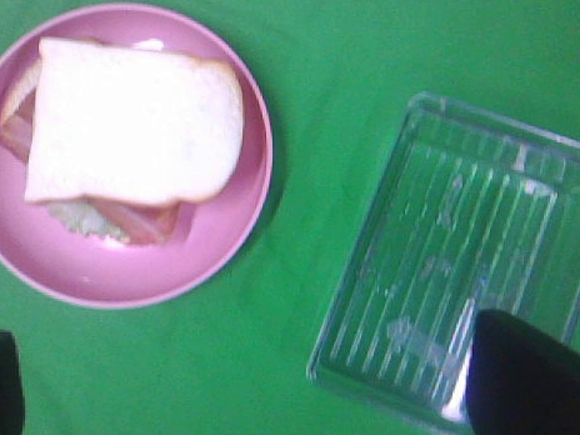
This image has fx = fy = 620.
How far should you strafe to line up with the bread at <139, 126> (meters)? 0.052 m left, approximately.
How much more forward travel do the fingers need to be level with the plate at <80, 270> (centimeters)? Around 27.9 cm to go.
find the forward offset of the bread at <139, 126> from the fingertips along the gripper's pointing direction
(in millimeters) Something like 275 mm.
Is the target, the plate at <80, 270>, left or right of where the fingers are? Left for the plate at <80, 270>.
